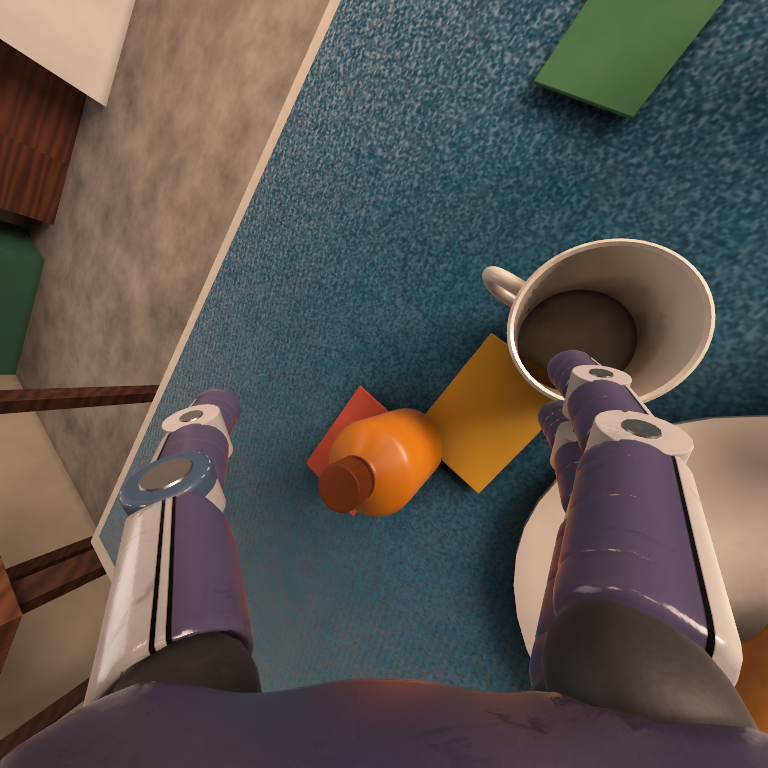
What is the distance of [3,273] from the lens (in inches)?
93.52

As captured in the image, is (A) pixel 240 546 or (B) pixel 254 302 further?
(A) pixel 240 546

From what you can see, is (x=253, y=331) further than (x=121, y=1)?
No

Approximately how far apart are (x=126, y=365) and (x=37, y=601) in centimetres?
174.1

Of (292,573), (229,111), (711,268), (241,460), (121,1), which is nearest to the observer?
(711,268)

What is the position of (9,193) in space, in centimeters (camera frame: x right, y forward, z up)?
(-275.0, 214.5, 139.9)

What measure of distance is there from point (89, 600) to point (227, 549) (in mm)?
3039

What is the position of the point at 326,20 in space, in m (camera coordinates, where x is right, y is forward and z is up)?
(-0.072, 0.363, 0.452)

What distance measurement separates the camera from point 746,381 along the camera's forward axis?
21.4cm

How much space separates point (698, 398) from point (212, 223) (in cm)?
202.2

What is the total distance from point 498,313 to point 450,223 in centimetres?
10.7

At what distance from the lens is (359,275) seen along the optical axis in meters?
0.346

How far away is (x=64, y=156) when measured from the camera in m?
2.219

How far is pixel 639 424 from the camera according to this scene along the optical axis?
0.068m

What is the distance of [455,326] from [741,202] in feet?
0.718

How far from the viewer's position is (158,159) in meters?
1.785

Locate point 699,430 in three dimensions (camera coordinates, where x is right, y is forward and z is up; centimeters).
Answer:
(22.7, 21.0, -3.3)

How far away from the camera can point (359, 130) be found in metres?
0.339

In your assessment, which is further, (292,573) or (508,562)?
(292,573)

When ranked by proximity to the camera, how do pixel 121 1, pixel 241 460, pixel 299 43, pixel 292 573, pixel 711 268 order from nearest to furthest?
pixel 711 268, pixel 292 573, pixel 241 460, pixel 299 43, pixel 121 1

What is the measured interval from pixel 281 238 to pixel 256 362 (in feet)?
0.569

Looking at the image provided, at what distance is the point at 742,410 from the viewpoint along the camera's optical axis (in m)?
0.216

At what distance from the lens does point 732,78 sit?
0.697 feet
